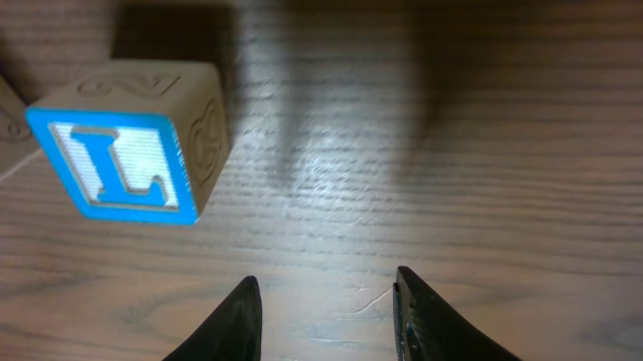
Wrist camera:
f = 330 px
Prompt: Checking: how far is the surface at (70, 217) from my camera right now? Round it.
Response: Around 13 centimeters.

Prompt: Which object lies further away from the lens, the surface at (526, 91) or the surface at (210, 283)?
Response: The surface at (210, 283).

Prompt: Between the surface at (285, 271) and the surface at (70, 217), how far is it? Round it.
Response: Around 9 centimeters.

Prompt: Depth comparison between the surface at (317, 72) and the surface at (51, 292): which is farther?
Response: The surface at (51, 292).

